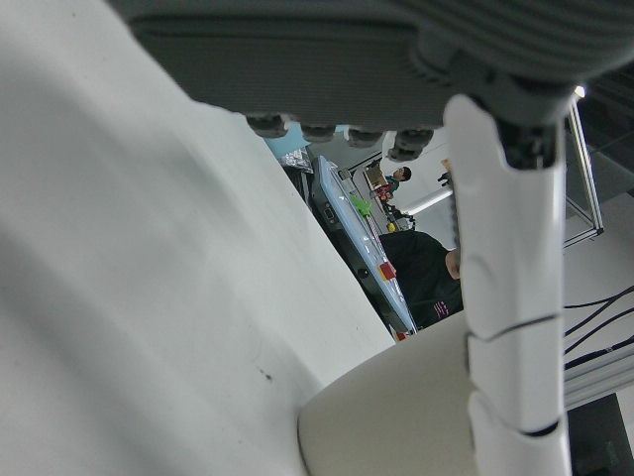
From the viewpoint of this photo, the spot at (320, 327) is 36.1 centimeters away.
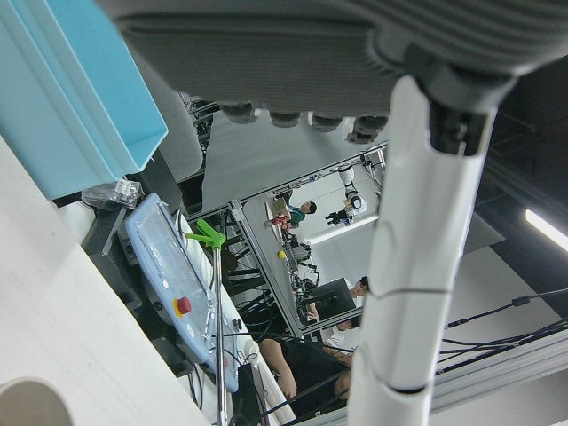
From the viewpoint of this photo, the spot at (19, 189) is 46.1 centimeters away.
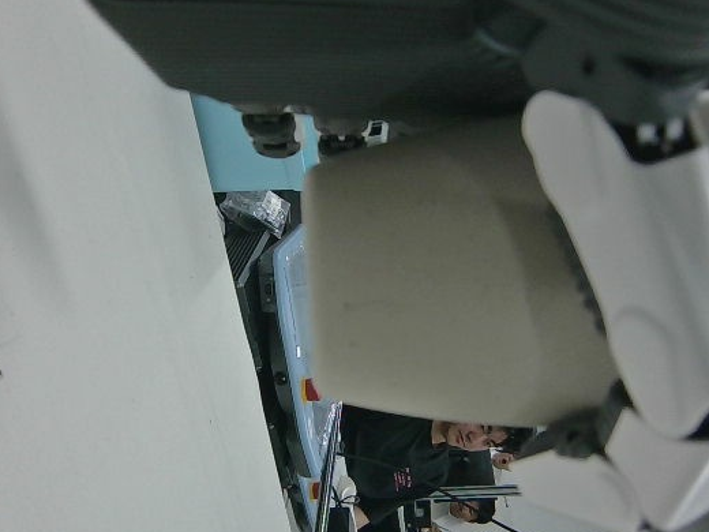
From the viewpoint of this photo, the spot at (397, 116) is 10.6 centimeters away.
